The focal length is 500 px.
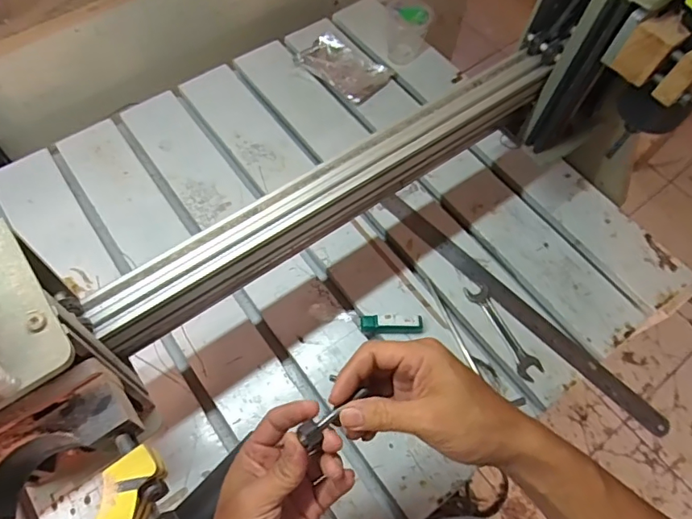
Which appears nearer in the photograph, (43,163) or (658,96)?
(658,96)

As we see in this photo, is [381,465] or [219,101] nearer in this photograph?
[381,465]

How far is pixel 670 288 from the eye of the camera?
687 millimetres

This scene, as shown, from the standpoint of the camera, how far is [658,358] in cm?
148.8

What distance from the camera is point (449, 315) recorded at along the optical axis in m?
0.646

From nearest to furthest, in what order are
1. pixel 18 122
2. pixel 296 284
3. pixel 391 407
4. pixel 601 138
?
pixel 391 407 → pixel 296 284 → pixel 601 138 → pixel 18 122

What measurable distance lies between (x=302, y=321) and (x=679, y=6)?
0.479 meters

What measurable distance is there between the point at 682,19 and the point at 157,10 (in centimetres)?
78.6

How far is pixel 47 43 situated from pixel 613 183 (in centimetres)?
90.7

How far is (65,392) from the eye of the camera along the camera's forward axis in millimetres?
297

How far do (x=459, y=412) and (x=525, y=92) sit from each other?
0.380m

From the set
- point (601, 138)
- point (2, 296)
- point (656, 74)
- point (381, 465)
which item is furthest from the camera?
point (601, 138)

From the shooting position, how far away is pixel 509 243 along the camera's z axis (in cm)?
70.3

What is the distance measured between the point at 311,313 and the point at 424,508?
0.249 meters

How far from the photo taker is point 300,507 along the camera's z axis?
0.390 metres

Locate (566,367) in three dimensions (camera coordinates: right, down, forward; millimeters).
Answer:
(264, 131, 624)

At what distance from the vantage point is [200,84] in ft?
2.554

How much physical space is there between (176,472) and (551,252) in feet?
1.791

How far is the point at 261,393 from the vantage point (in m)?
0.579

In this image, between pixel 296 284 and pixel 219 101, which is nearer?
pixel 296 284

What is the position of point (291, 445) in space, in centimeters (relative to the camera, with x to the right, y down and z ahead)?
(-4.0, 13.4, 35.8)

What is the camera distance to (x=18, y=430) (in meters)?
0.281

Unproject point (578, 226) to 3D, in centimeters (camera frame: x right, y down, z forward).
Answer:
(32.1, -4.6, 72.0)
